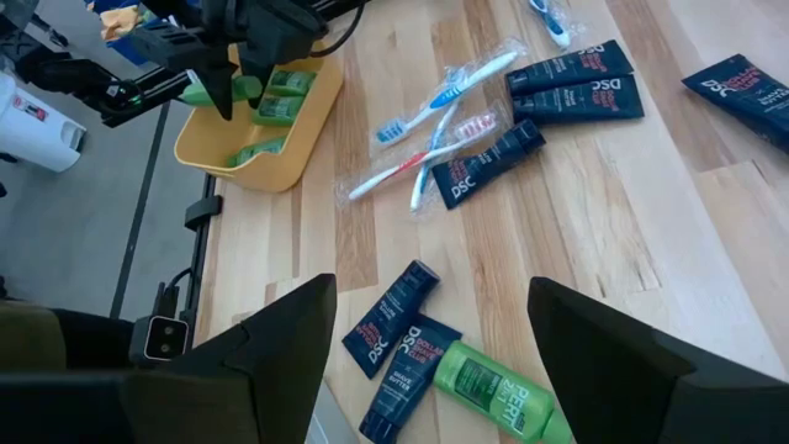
<question>State the distance between the gripper fingertips and the navy shave-butter tube at column 371, row 339.</question>
<answer>~24.6 centimeters.</answer>
<question>What's the depth to the green bottle at column 486, row 386?</question>
<answer>~27.5 centimeters.</answer>
<question>Do I correct left or right to get aligned with the green bottle at column 486, row 386?</question>
<answer>Right.</answer>
<question>How much up or down, in tool terms, separates the jaws' aim from the green bottle at column 486, row 386?</question>
<answer>14.6 centimeters down.</answer>
